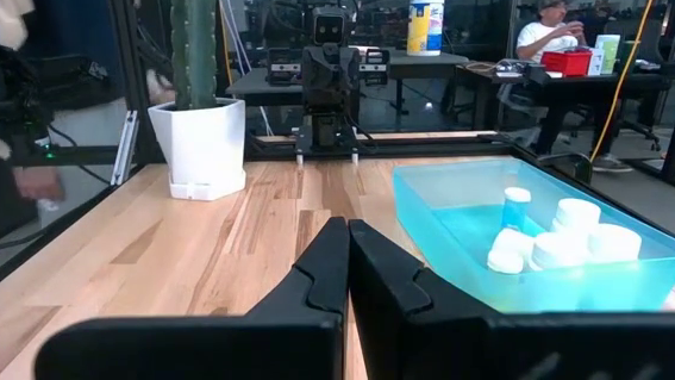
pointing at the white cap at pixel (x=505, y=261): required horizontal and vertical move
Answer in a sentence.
The offset is 14.7 cm right and 13.0 cm down.
